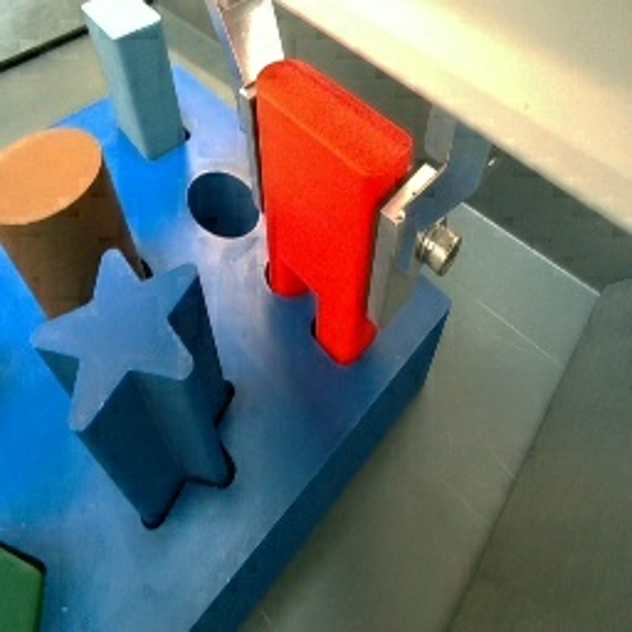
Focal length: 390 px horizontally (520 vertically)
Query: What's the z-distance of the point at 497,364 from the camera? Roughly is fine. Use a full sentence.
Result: Measured from the camera, the point at 497,364 is 21 cm away.
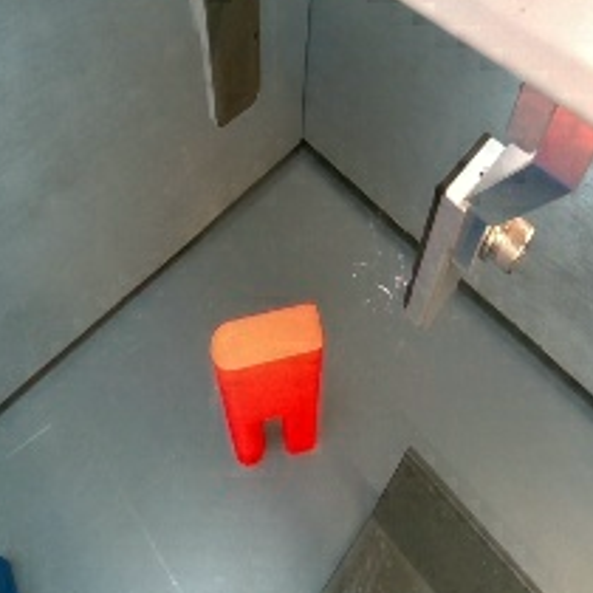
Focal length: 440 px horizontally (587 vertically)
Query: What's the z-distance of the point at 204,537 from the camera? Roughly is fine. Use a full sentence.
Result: Measured from the camera, the point at 204,537 is 27 cm away.
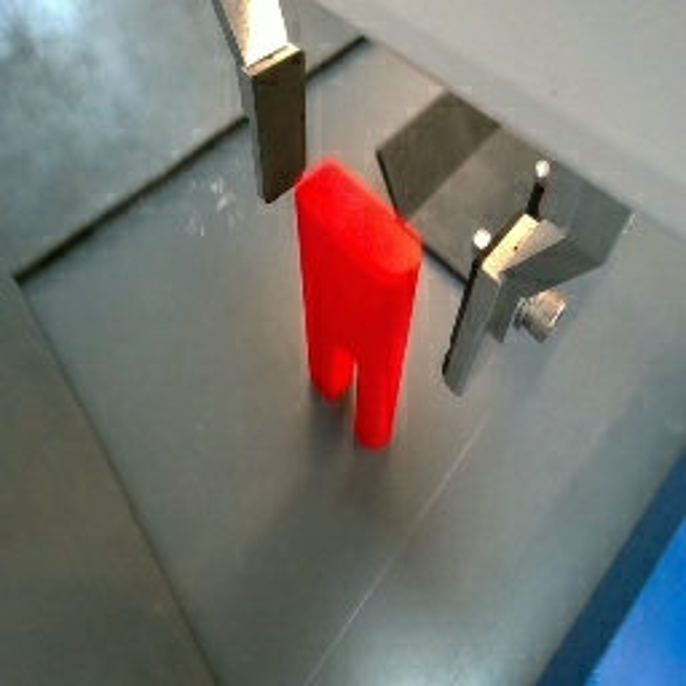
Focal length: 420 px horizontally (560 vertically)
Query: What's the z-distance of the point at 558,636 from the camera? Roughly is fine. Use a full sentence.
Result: Measured from the camera, the point at 558,636 is 18 cm away.
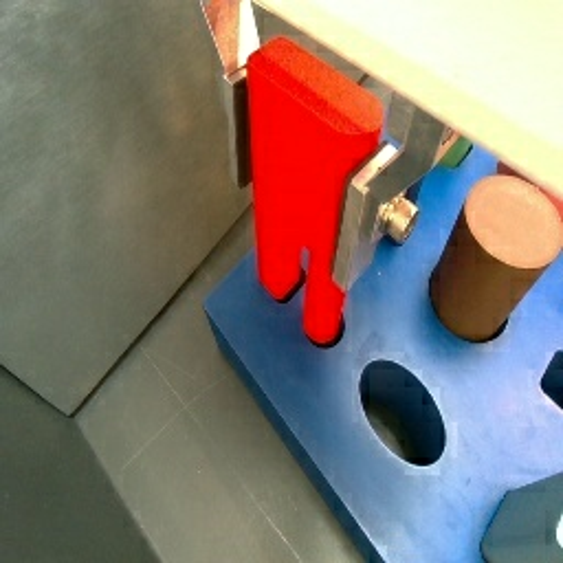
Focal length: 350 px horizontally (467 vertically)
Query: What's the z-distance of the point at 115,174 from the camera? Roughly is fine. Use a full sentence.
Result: Measured from the camera, the point at 115,174 is 23 cm away.
